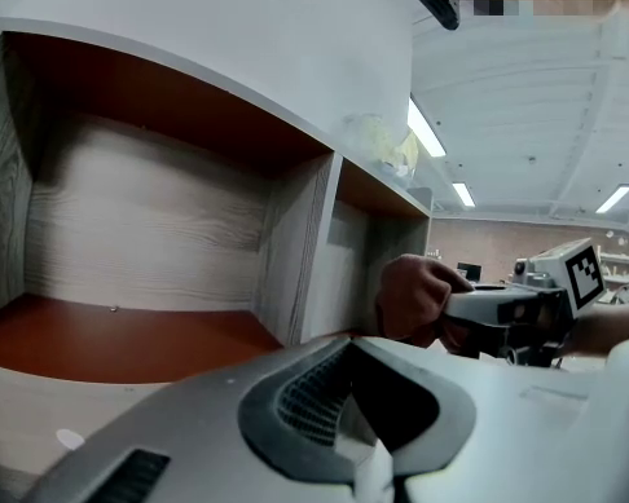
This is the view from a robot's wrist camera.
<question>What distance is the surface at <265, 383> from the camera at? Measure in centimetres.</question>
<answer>6.6 cm</answer>
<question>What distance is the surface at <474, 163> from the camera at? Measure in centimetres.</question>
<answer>226.4 cm</answer>
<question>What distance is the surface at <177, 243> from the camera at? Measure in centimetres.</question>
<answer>21.5 cm</answer>
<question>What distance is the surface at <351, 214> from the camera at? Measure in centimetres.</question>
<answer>38.7 cm</answer>
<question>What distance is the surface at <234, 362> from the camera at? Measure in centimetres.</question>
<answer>15.6 cm</answer>
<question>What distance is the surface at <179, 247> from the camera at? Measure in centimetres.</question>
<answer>21.7 cm</answer>
